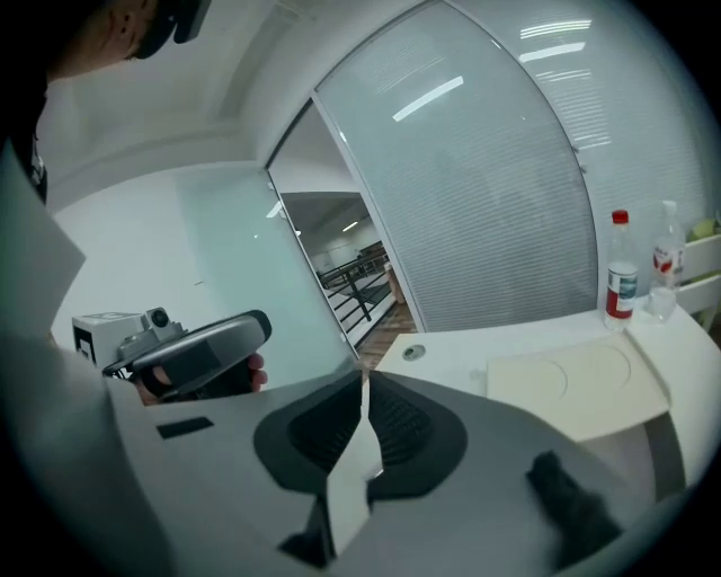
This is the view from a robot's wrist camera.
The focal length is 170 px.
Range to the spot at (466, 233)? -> The spot at (466, 233) sits about 809 millimeters away.
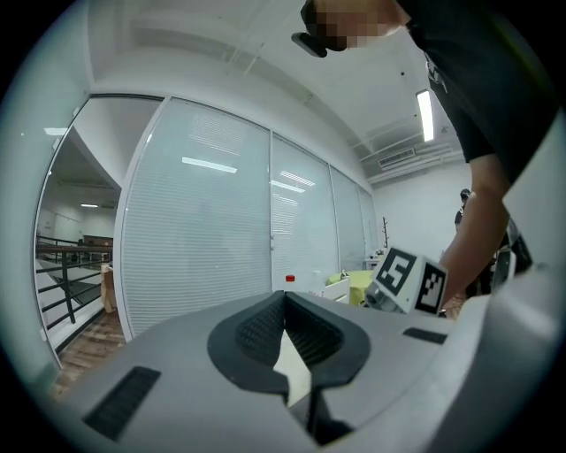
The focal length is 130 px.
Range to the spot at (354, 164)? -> The spot at (354, 164) sits about 2783 millimeters away.
